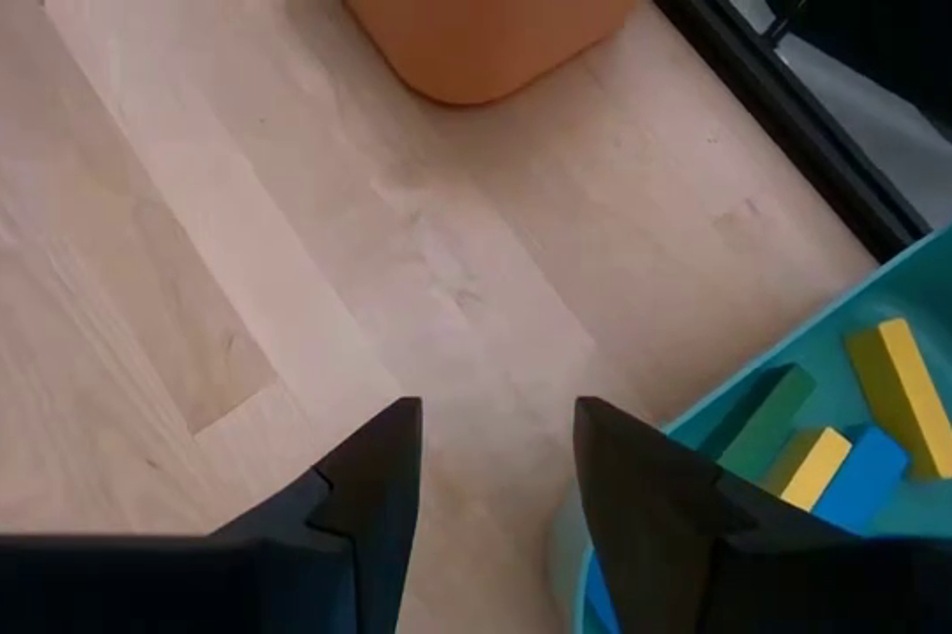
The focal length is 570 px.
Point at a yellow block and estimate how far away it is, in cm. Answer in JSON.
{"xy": [896, 384], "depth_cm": 27.0}
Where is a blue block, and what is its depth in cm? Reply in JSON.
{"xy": [866, 481], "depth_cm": 26.2}
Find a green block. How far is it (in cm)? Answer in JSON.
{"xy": [748, 457], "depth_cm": 25.5}
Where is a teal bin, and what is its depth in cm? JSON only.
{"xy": [937, 287], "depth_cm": 27.6}
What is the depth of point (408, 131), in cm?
31.2
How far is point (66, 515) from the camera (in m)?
0.260
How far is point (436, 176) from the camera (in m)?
0.307
